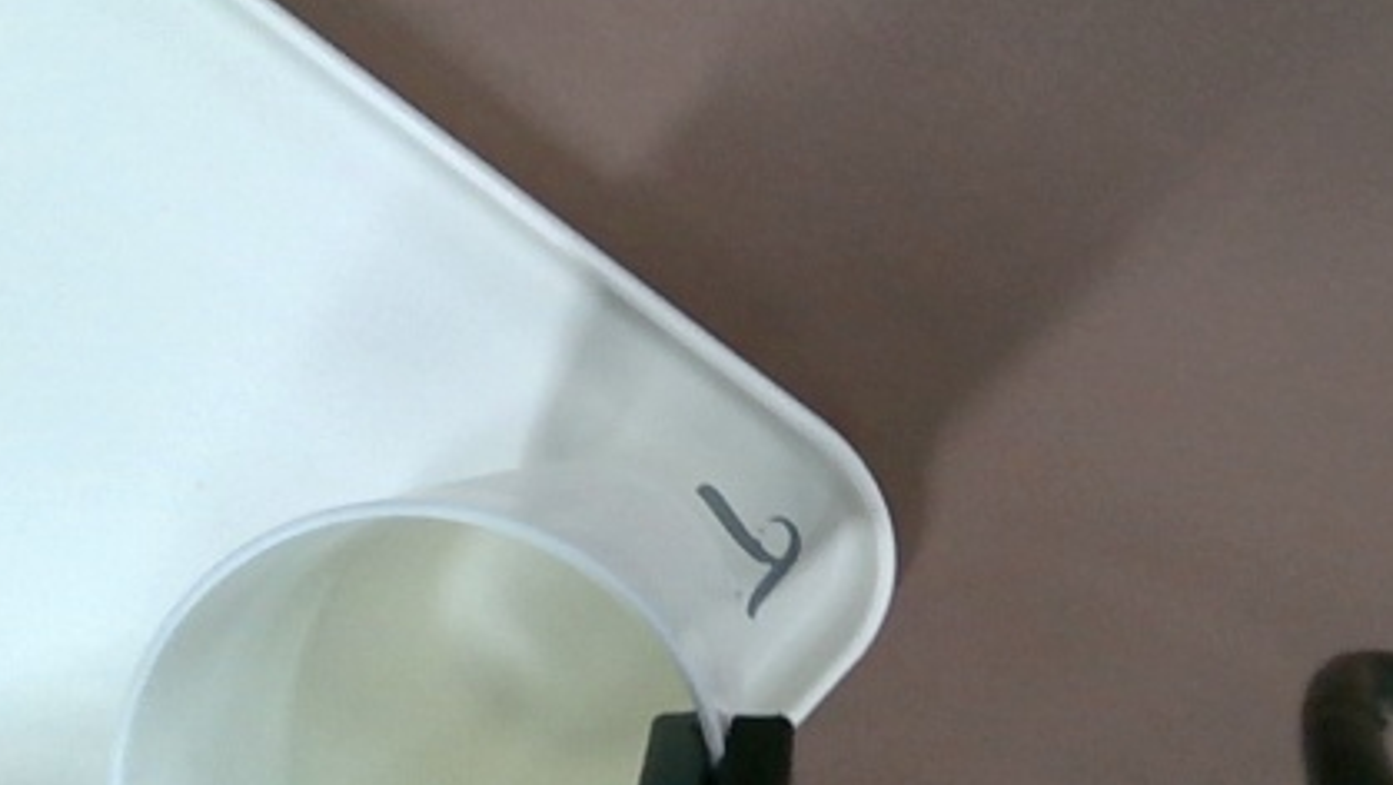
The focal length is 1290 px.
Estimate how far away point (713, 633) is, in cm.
18.1
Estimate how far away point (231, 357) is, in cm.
24.0
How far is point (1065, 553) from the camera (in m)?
0.247
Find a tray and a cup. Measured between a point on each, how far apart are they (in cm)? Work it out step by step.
Tray: at (114, 284), depth ≈ 23.8 cm
Cup: at (403, 700), depth ≈ 21.4 cm
Gap in the image plane ≈ 9.3 cm
Depth gap = 23.8 - 21.4 = 2.4 cm
Straight-line distance = sqrt(gap in the image plane^2 + depth gap^2) = sqrt(9.3^2 + 2.4^2) = 9.6 cm
